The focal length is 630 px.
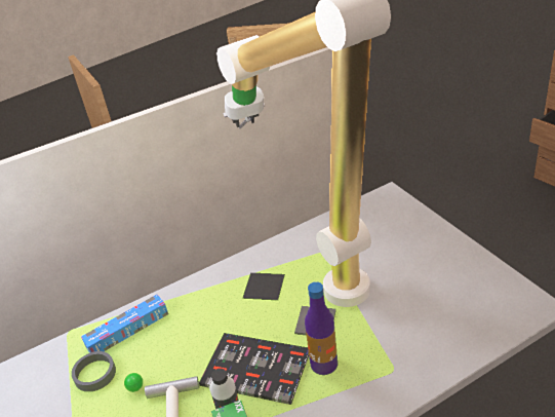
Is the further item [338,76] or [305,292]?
[305,292]

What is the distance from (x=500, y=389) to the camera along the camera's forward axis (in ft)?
6.527

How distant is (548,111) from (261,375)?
76.10 inches

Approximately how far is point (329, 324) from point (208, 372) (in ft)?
0.986

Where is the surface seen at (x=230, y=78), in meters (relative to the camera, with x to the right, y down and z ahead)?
(-0.107, -0.296, 1.431)

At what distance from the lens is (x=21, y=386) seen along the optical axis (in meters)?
1.399

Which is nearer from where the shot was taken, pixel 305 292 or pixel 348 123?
pixel 348 123

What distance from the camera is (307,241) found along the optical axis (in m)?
1.673

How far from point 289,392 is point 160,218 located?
0.732 metres

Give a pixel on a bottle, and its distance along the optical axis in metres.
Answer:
(223, 388), 1.212 metres

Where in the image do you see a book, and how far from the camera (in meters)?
(259,367), 1.346 meters

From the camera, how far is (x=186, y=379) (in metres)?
1.326

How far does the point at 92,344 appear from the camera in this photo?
1.420 m

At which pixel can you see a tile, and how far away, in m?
[264,286], 1.555 m

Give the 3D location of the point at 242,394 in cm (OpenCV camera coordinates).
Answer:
(-7.3, 38.9, 130.9)

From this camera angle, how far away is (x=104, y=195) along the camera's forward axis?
168.7 cm

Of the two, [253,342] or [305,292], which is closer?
[253,342]

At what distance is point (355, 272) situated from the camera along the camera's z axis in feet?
4.725

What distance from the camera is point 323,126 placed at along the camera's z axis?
1958 millimetres

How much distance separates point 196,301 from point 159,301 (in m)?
0.093
